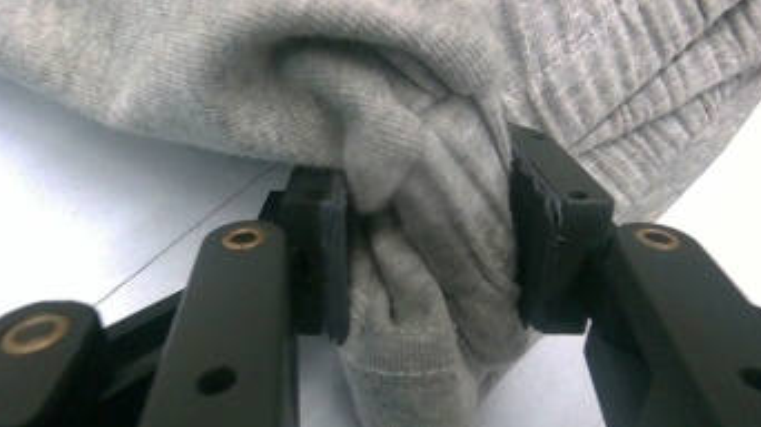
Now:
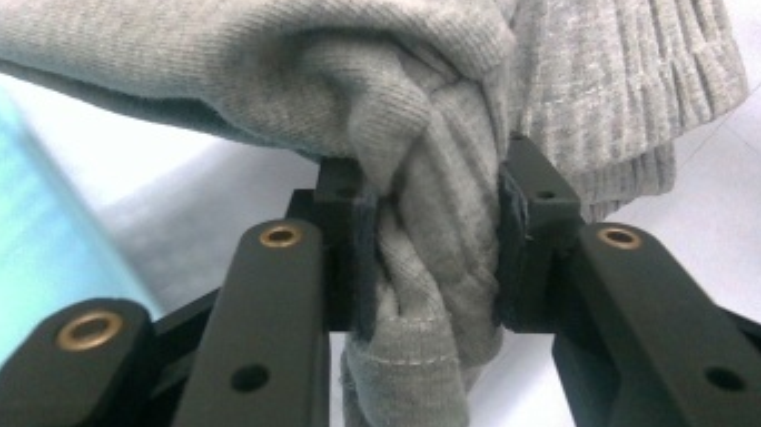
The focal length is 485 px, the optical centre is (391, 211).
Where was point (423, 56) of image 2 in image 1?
moved
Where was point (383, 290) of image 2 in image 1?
moved
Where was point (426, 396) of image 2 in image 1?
moved
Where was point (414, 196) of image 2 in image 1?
moved
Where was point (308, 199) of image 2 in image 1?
on the gripper
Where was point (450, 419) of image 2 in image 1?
moved
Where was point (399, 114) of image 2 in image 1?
moved
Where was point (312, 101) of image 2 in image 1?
moved
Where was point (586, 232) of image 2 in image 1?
on the gripper
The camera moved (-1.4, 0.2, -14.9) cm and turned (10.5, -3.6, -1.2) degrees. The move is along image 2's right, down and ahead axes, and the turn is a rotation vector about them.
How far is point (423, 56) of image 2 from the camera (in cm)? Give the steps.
Same point in image 1: it moved, so can't triangulate
Depth ≈ 9.0 cm
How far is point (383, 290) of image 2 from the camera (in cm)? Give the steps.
Same point in image 1: it moved, so can't triangulate
Depth ≈ 9.5 cm
